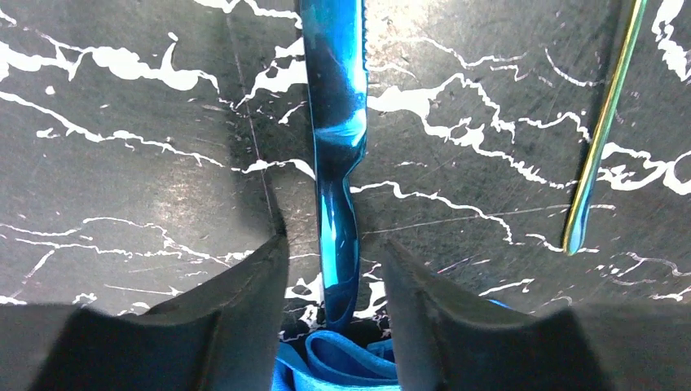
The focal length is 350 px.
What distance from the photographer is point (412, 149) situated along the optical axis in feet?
0.452

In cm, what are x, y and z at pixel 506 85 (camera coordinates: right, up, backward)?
(6.2, 4.2, -13.0)

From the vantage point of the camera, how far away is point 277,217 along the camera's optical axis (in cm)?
14.3

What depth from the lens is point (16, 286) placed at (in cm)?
13.8

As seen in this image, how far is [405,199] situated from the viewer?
5.92 inches

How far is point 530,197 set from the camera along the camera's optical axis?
163mm

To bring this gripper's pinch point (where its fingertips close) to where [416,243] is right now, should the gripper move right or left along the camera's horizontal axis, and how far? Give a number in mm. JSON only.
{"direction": "right", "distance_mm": 39}

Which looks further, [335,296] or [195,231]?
[335,296]

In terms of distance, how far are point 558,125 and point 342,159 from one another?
0.091m

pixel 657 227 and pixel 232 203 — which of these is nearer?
pixel 232 203

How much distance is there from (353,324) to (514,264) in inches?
3.62

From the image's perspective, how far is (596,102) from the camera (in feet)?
0.463

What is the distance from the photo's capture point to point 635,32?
128mm

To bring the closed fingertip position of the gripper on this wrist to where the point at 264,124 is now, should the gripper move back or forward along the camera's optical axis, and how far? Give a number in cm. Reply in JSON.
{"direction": "back", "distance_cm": 2.8}

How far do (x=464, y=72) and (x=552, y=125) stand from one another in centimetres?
4.9

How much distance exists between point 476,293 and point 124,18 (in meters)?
0.196

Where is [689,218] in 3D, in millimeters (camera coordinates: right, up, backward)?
(195, -11, -193)

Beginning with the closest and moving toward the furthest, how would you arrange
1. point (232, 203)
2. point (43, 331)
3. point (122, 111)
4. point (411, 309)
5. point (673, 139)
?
point (43, 331) < point (411, 309) < point (122, 111) < point (232, 203) < point (673, 139)

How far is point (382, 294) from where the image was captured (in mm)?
180

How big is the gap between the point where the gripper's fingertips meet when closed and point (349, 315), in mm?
55

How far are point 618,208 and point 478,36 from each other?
0.128 metres

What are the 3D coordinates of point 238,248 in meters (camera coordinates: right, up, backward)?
(-0.042, -0.021, -0.148)

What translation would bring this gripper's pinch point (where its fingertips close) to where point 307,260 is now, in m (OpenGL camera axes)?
(-0.012, -0.010, -0.009)

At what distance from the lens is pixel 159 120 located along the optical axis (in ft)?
0.375

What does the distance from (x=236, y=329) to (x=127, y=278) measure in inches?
3.75

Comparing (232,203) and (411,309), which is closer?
(411,309)

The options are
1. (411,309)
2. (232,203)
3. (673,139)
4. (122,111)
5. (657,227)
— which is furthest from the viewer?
(657,227)
